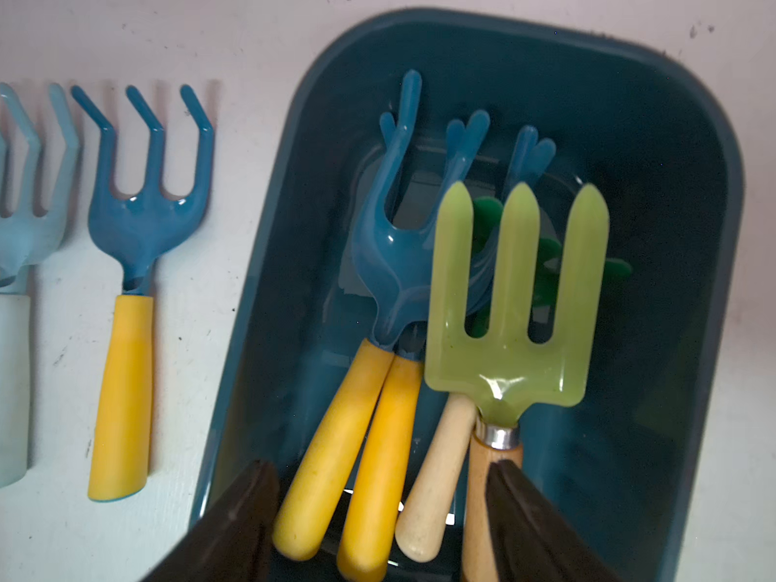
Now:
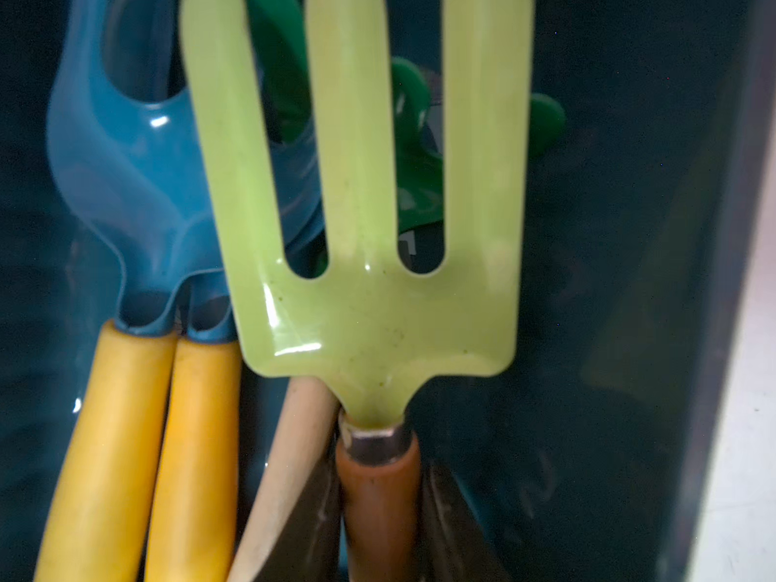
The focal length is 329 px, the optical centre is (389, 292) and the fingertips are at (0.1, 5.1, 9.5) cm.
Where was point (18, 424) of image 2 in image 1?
[286, 392]
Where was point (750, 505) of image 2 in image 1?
[745, 541]
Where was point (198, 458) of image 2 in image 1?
[394, 428]
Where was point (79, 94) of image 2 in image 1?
[368, 221]
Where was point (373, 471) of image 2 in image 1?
[496, 451]
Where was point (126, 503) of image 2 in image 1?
[354, 445]
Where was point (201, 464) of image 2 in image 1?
[395, 432]
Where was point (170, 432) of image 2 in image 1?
[382, 407]
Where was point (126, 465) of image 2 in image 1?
[359, 425]
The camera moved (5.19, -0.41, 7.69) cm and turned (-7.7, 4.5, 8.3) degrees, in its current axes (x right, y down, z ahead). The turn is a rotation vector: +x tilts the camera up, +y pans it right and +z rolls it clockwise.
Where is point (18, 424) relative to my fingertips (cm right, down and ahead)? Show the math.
In image 1: (286, 392)
Lens distortion: small
Corrected for the turn = (286, 392) rotated by (7.7, -4.5, -8.3) degrees = (273, 363)
Parallax in x = 273 − 18 = 255 px
Pixels from centre = 273 − 389 = -116 px
Depth = (focal length × move right − pixels from centre × move ahead) ÷ parallax = (329 × 5.19 − (-116) × 7.69) ÷ 255 = (1707.51 − (-892.04)) ÷ 255 = 2599.55 ÷ 255 = 10.2 cm
Right of the camera ≈ -11.6 cm
Down from the camera ≈ 3.8 cm
Offset = (right, down, depth) − fingertips = (-11.6, 3.8, 10.2) − (0.1, 5.1, 9.5) = (-11.7, -1.3, 0.7) cm
Between the fingers? no
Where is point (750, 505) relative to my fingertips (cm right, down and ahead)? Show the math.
In image 1: (745, 541)
Lens distortion: small, but non-square pixels can throw off triangulation
Estimated depth ≈ 11.9 cm
Right of the camera ≈ 13.1 cm
Down from the camera ≈ 7.2 cm
Offset = (right, down, depth) − fingertips = (13.1, 7.2, 11.9) − (0.1, 5.1, 9.5) = (13.0, 2.1, 2.4) cm
Between the fingers? no
